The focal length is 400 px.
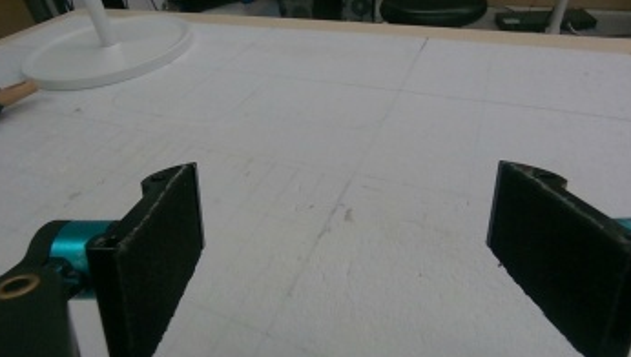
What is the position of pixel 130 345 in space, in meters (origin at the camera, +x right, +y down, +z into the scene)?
(-0.031, 0.028, 0.066)

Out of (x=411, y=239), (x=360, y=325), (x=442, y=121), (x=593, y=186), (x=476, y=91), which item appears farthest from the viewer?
(x=476, y=91)

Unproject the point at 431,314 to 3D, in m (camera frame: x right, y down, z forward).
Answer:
(0.055, 0.065, 0.191)

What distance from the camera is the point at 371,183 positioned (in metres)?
0.267

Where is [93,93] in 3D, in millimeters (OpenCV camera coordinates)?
(-236, -90, 411)

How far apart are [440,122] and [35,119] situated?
38.0 centimetres

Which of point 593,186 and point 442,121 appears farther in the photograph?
point 442,121

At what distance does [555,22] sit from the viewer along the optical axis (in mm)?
1705

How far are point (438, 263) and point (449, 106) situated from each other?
0.165 metres

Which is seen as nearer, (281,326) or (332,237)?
(281,326)

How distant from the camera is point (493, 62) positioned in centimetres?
38.6

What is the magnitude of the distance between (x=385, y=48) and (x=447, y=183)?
227mm

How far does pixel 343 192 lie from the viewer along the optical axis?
0.261 metres

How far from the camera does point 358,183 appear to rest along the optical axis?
268 mm

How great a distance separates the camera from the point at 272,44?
47.1 centimetres

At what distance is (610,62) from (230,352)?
405mm

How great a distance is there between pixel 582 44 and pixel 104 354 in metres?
0.486

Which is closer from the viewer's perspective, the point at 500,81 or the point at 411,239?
the point at 411,239

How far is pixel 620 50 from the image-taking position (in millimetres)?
386

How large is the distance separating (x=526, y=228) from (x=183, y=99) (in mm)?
355

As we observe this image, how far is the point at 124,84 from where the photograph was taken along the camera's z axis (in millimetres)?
423

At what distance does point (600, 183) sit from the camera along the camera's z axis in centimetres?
24.9

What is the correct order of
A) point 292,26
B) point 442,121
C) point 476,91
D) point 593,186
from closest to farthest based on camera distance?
point 593,186 < point 442,121 < point 476,91 < point 292,26
